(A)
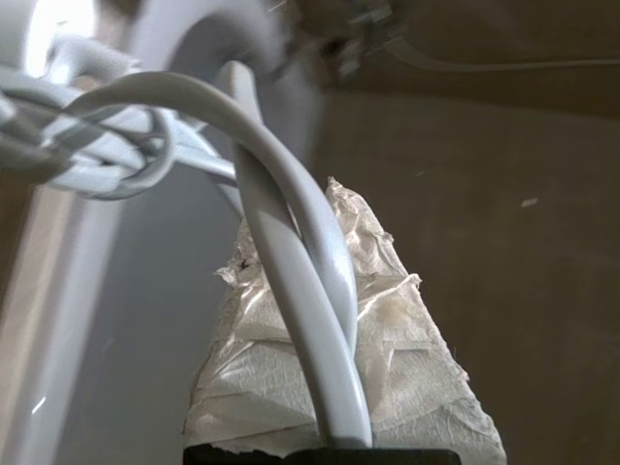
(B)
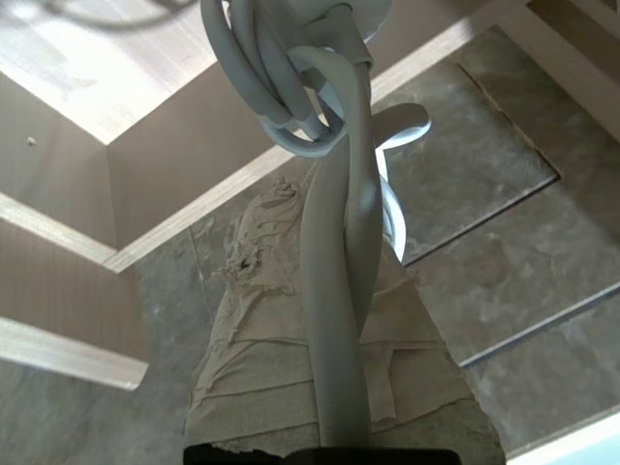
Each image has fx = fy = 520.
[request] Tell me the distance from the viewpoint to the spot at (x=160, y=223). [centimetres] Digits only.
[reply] 38.1
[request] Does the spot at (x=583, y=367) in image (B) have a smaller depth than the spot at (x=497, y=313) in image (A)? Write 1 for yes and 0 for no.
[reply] 1
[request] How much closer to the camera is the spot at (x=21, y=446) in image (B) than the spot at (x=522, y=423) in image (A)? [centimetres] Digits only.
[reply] 62.0
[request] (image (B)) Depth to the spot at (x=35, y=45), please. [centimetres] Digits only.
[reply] 35.6
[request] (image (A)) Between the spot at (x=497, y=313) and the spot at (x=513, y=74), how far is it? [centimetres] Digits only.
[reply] 50.5
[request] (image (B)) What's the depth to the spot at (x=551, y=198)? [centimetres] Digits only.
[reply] 36.6
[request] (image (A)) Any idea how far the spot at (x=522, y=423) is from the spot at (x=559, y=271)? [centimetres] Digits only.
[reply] 33.3
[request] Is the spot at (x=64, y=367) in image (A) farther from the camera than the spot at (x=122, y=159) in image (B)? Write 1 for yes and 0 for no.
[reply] 1
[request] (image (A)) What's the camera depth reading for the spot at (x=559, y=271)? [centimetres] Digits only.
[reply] 116.5
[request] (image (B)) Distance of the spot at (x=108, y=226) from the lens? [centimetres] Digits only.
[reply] 39.4
